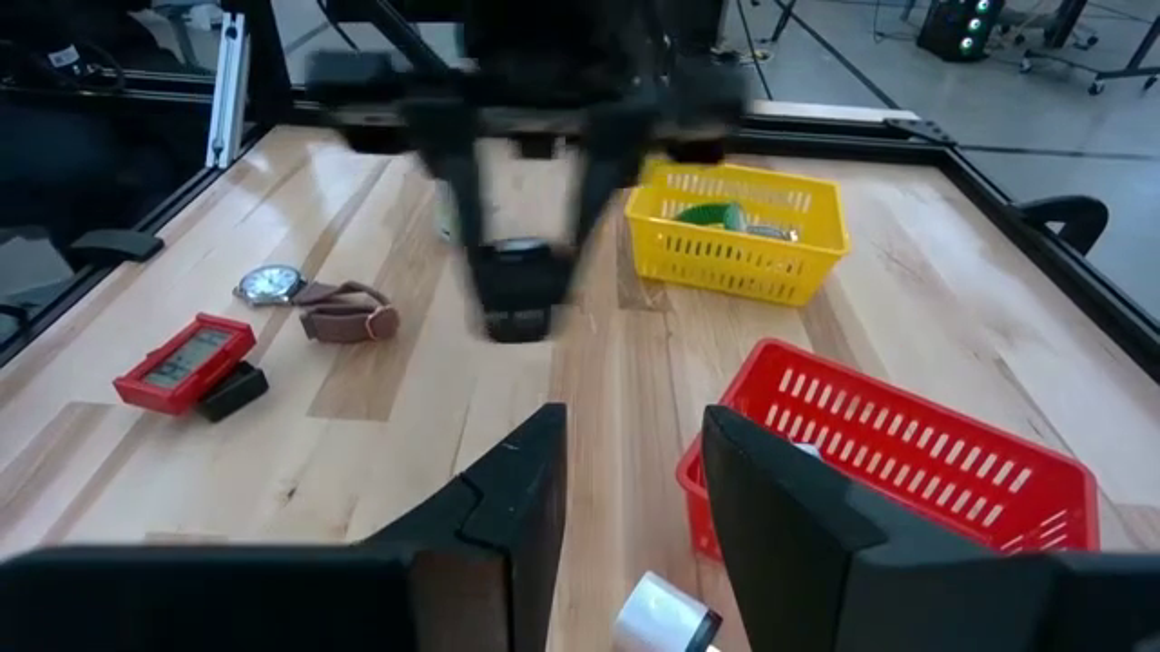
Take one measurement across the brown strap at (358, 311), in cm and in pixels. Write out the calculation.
Physical size ≈ 5.6 cm
Edge pixels: (302, 314), (396, 310)
Size in the image = √((396 - 302)² + (314 - 310)²) = 94 px
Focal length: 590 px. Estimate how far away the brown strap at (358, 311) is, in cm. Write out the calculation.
Distance from the camera = focal length × physical size / size in the image = 590 × 5.6 / 94 = 35.1 cm
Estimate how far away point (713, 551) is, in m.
0.273
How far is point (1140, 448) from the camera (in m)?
0.342
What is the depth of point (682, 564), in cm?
27.3
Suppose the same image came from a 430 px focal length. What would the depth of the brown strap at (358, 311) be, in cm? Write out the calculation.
Distance from the camera = focal length × physical size / size in the image = 430 × 5.6 / 94 = 25.6 cm
